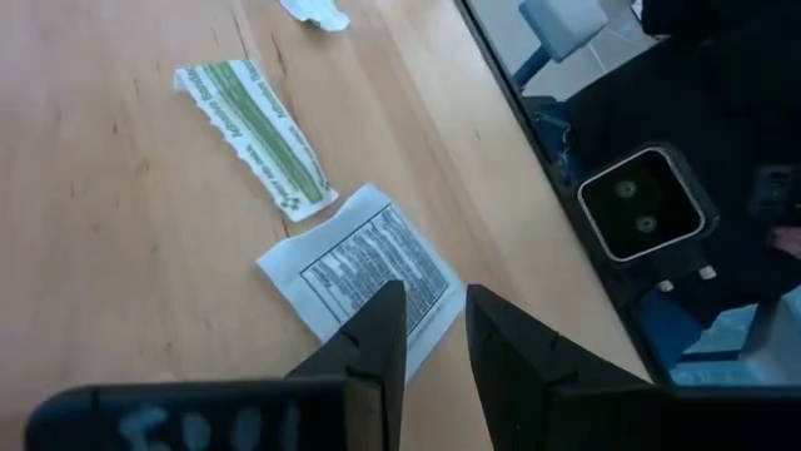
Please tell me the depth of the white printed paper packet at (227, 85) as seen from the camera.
The camera is 122 mm from the white printed paper packet at (227, 85).

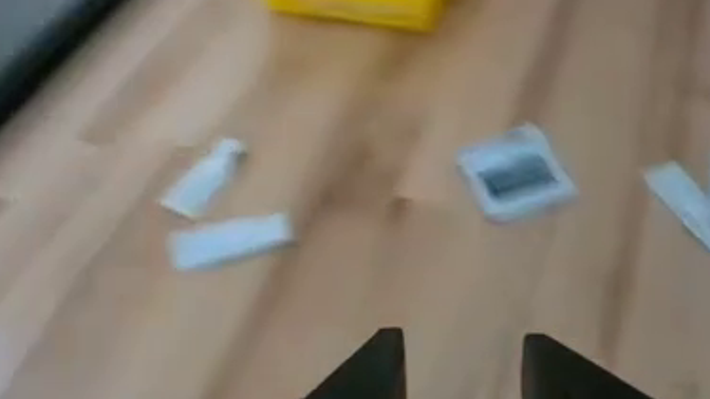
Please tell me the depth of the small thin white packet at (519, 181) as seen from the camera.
The camera is 337 mm from the small thin white packet at (519, 181).

